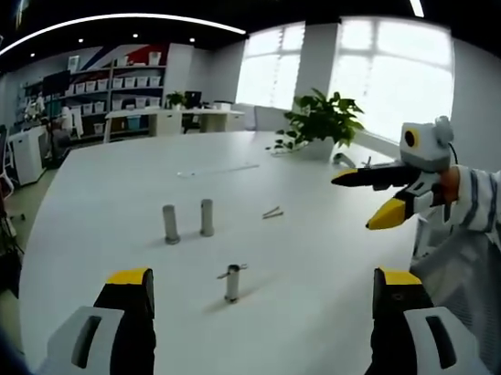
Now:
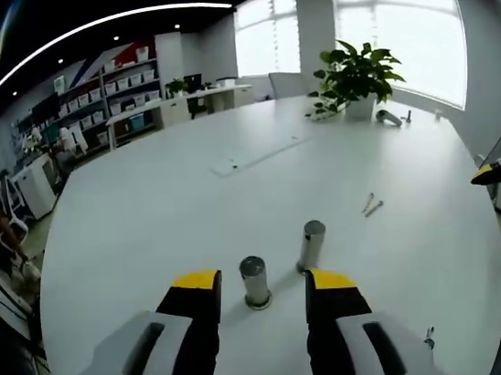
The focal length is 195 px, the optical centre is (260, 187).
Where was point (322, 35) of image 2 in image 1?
[318, 77]
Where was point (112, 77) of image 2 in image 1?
[122, 72]
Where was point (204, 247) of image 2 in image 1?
[155, 212]
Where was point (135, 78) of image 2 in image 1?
[142, 79]
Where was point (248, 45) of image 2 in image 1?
[251, 74]
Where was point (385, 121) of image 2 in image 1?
[341, 164]
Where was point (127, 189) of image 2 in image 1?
[116, 173]
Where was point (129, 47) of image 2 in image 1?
[144, 48]
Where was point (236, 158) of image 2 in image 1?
[197, 169]
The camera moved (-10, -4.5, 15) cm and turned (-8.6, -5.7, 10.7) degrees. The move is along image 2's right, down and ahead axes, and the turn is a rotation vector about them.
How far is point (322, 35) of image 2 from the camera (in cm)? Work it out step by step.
Same point in image 1: (318, 77)
Lens distortion: too large to triangulate
Depth ≈ 196.8 cm
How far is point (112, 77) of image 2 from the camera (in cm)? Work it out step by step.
Same point in image 1: (122, 72)
Lens distortion: too large to triangulate
Depth ≈ 289.9 cm
